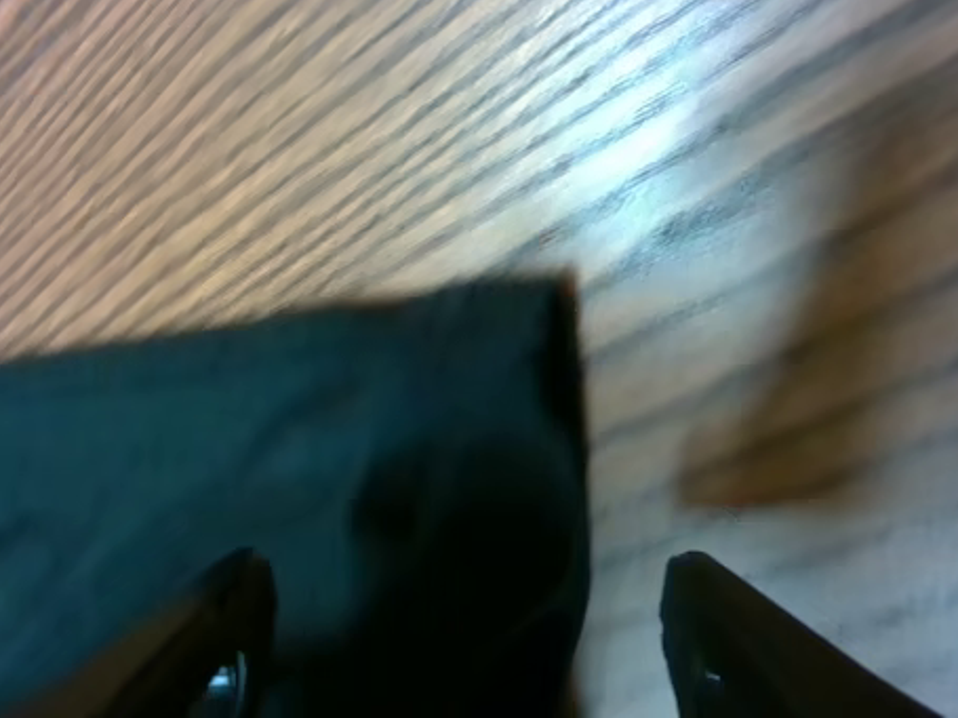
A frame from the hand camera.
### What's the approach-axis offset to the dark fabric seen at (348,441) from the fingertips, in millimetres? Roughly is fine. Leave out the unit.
36

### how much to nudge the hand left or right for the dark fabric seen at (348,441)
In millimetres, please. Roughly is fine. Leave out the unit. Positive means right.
-22

